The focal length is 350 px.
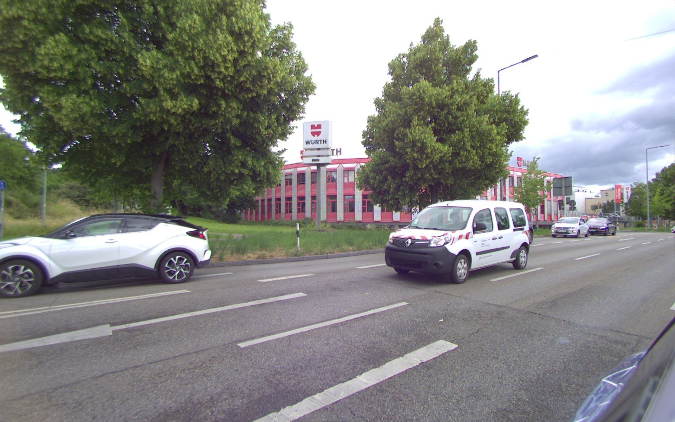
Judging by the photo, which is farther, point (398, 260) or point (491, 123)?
point (491, 123)

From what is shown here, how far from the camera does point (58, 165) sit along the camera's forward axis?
1067cm

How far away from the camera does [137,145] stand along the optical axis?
38.5ft

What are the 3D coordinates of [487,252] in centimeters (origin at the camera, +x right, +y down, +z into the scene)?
(355, 101, 805)

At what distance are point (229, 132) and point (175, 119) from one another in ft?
6.82

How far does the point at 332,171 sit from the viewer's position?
41.0 metres

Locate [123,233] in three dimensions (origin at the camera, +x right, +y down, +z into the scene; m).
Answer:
(-4.31, 0.52, 7.17)

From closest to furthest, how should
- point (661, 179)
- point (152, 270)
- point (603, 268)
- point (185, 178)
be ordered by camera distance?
point (152, 270), point (603, 268), point (185, 178), point (661, 179)

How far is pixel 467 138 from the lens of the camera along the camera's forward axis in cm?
1691

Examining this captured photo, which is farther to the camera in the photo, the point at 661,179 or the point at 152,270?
the point at 661,179

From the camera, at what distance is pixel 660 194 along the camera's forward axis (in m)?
50.7

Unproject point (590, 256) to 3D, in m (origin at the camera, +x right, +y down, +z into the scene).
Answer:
(8.75, 1.63, 11.89)

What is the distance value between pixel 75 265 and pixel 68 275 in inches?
8.2

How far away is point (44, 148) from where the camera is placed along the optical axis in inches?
417

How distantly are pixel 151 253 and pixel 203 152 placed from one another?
492cm

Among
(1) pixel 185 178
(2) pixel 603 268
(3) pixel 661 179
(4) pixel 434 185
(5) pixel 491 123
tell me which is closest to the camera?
(2) pixel 603 268

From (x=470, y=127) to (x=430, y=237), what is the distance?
39.1 ft

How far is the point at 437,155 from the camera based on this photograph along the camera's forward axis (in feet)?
54.4

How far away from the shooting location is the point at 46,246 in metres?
6.54

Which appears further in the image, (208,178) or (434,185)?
(434,185)

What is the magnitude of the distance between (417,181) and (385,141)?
3269mm

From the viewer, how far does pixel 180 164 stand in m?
11.3

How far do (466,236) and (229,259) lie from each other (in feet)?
23.7
